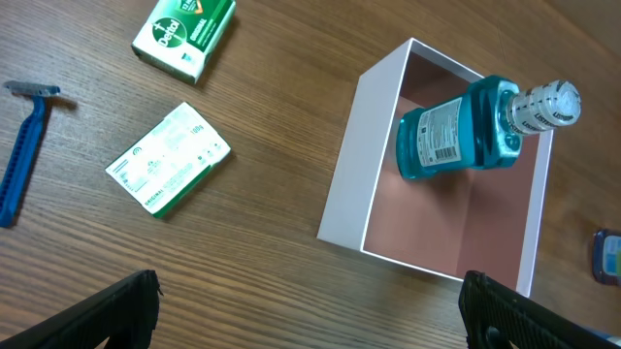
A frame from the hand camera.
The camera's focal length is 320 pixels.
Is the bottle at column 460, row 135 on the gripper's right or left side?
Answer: From what I can see, right.
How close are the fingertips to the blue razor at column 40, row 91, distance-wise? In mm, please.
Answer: approx 271 mm
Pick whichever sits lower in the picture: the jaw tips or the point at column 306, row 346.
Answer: In the picture, the point at column 306, row 346 appears lower than the jaw tips.
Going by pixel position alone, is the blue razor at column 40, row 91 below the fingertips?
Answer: No.
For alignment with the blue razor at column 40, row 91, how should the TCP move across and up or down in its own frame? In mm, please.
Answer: The gripper should go 208 mm left and 25 mm up.
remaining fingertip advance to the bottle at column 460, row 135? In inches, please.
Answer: 7.4 in in the pointing direction.
